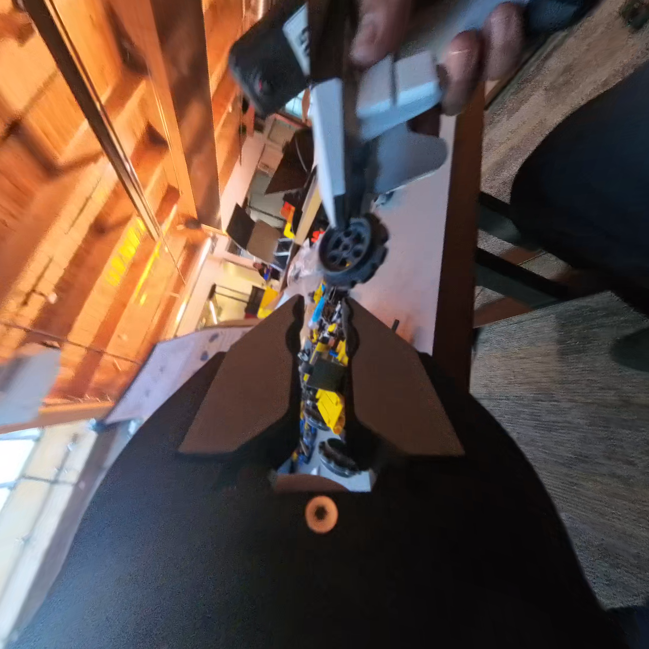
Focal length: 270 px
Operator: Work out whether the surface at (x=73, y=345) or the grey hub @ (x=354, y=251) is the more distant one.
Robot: the surface at (x=73, y=345)
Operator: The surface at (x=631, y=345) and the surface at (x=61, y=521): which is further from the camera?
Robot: the surface at (x=61, y=521)
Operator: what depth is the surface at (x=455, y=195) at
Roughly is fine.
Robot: 224 millimetres
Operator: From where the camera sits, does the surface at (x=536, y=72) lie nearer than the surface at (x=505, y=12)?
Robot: no
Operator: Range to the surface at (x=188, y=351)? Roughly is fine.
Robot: 804 millimetres
